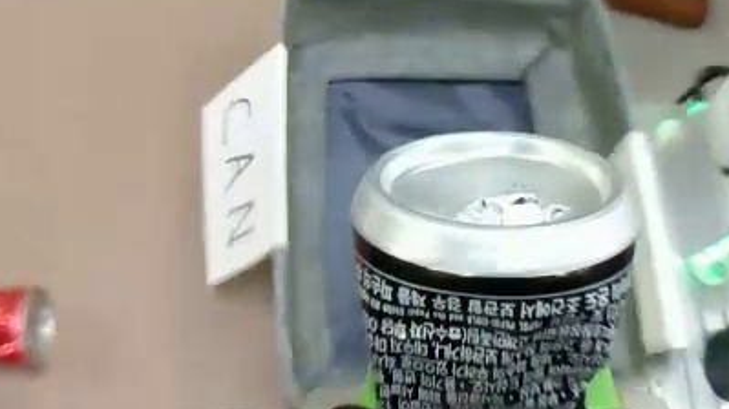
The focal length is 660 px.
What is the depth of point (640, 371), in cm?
36.4
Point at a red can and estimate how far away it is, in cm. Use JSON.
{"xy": [6, 327], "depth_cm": 34.3}
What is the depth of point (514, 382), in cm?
10.9
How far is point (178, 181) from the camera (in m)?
0.447
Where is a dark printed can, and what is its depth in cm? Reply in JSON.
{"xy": [494, 236], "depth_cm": 10.0}
